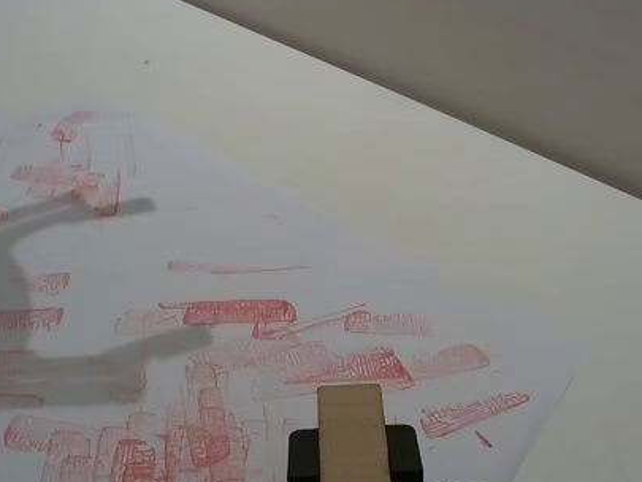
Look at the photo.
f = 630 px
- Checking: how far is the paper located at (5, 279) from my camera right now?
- roughly 242 mm
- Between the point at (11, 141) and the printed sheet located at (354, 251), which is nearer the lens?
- the printed sheet located at (354, 251)
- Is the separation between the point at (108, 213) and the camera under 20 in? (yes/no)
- yes
